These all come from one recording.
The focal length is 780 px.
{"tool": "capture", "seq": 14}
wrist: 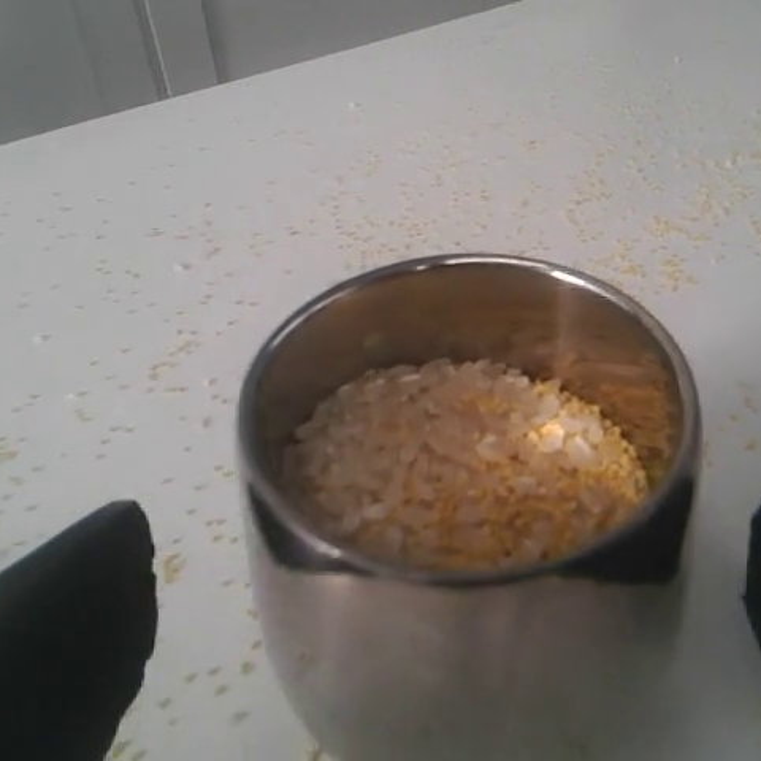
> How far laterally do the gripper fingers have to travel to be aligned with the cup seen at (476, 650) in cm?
right: 0.3
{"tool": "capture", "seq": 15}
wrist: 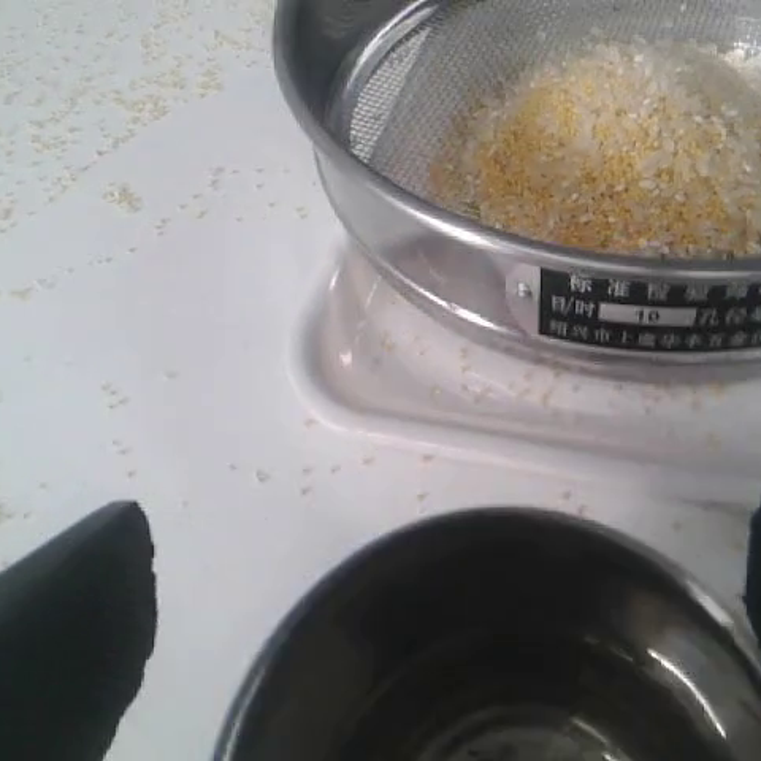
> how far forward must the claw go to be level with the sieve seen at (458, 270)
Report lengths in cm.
7.2
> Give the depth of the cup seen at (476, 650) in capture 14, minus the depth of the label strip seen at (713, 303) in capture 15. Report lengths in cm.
-6.7
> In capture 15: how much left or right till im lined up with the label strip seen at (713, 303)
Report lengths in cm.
right: 5.6
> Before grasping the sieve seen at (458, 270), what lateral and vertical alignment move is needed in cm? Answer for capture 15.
right: 0.3 / up: 2.5
